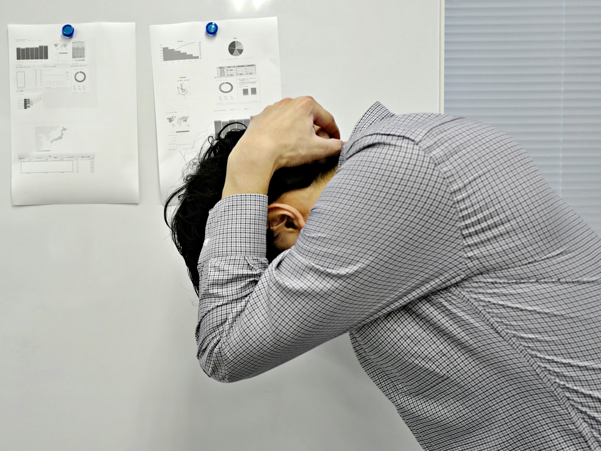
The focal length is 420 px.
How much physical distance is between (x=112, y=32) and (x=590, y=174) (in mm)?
1265

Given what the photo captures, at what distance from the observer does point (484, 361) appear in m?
0.50

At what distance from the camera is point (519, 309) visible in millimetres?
471

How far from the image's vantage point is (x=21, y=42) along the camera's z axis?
902 millimetres

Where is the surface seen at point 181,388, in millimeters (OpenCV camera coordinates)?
(-265, 362, 933)

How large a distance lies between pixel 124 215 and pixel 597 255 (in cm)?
84

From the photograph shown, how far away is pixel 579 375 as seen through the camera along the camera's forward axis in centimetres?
48

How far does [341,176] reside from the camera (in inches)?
18.8

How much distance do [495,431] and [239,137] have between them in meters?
0.55

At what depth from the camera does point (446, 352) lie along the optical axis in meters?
0.51

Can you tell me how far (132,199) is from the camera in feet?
3.00

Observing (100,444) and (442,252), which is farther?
(100,444)

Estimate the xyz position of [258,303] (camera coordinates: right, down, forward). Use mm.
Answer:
(-49, 92, 496)

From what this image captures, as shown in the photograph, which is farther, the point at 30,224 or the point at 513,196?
the point at 30,224

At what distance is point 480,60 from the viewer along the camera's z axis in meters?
1.16

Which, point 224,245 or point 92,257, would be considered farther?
point 92,257

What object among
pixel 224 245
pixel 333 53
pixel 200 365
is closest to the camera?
pixel 224 245

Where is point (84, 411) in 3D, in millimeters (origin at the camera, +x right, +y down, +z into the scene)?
(-483, 416, 932)

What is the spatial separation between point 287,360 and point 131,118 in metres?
0.64

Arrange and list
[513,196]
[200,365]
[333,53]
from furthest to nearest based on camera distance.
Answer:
[333,53], [200,365], [513,196]

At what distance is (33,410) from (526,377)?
99 centimetres

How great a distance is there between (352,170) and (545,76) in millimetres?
992

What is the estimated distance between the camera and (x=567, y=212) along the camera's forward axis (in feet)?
1.63
